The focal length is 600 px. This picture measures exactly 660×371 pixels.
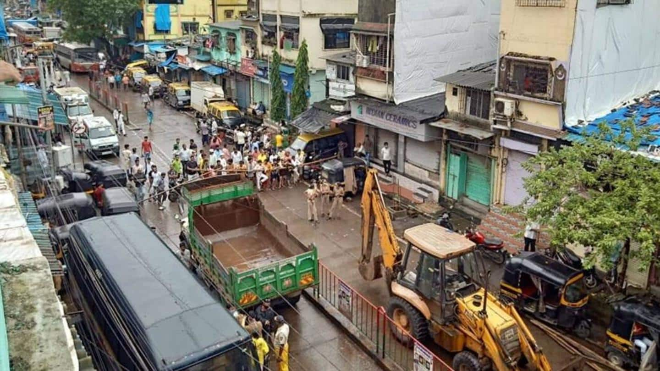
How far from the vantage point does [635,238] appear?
39.2 feet

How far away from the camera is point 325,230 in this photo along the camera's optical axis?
20672 mm

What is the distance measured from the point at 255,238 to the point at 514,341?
8751 mm

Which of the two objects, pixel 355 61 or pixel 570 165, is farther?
pixel 355 61

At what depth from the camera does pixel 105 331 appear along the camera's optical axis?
40.0ft

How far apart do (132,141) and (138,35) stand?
28.1m

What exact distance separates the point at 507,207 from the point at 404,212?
24.1 feet

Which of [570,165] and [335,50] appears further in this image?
[335,50]

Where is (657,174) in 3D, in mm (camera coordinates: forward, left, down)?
(12508, -6839, -230)

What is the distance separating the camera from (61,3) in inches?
1932

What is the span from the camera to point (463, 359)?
11.8 meters

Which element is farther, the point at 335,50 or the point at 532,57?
the point at 335,50

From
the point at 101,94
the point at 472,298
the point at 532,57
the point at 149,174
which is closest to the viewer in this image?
the point at 472,298

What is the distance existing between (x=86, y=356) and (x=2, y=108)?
17347mm

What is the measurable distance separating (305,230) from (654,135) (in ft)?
36.4

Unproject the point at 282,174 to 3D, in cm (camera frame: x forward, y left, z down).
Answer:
(2534, 201, -45)

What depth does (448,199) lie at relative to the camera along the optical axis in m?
22.0

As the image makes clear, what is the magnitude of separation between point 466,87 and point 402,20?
4.19 meters

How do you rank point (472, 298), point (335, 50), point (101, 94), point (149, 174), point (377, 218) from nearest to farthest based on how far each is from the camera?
point (472, 298), point (377, 218), point (149, 174), point (335, 50), point (101, 94)

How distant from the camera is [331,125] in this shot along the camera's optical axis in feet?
90.7

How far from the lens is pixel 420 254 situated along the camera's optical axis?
12.9 metres

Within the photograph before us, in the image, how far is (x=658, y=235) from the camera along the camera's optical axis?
39.0ft

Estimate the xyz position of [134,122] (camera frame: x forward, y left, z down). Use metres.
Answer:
(36.94, 12.10, -3.88)
